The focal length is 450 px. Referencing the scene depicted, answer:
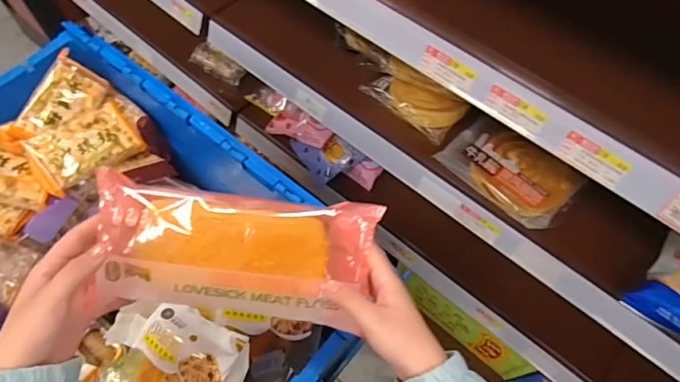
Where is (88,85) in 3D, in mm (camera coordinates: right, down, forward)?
(-354, -149, 640)

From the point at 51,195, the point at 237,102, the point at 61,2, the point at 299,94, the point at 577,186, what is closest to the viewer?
the point at 51,195

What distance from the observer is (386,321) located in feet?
1.151

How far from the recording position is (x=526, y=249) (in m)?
0.625

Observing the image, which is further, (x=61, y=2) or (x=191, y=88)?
(x=61, y=2)

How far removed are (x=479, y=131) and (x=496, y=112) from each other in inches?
8.09

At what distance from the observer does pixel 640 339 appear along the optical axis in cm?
60.0

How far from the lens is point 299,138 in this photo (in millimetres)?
974

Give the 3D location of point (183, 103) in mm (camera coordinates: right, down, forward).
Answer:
(-204, -115, 594)

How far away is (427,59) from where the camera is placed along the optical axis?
50.2 centimetres

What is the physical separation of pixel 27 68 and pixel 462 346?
3.306ft

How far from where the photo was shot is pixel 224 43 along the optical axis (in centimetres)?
82.0

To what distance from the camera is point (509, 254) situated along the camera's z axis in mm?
643

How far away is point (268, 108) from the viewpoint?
1.060 meters

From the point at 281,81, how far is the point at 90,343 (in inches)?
19.25

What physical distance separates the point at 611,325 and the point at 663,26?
1.243 feet

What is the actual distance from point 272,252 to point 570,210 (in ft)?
1.479

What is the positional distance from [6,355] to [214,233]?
0.529ft

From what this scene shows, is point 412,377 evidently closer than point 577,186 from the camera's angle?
Yes

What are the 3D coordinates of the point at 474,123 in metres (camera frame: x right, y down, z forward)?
(0.203, -0.102, 0.690)

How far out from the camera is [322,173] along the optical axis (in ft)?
3.106

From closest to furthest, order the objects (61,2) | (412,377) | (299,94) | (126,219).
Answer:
1. (412,377)
2. (126,219)
3. (299,94)
4. (61,2)

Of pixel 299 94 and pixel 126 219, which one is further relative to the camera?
pixel 299 94
